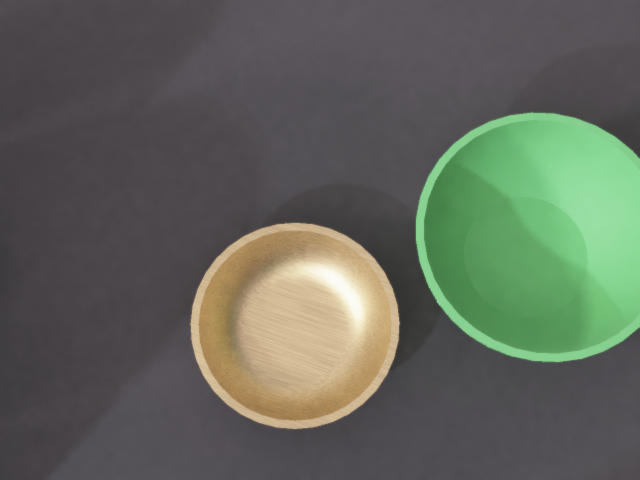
1. How wide is the bowl at pixel 295,325 from the gripper's point of view, in centimeters?
Somewhere near 7.9 cm.
